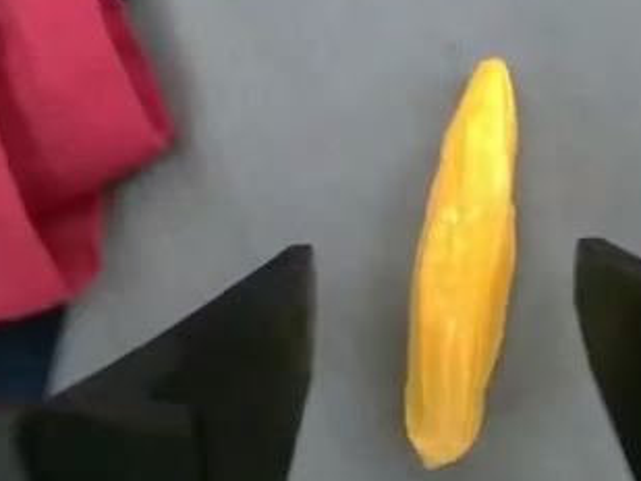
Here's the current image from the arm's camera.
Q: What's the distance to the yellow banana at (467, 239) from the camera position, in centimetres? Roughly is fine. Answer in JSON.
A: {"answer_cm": 11}
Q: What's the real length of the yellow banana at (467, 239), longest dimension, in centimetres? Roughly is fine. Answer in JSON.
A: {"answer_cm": 7}
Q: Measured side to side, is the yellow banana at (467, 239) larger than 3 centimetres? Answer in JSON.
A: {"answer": false}
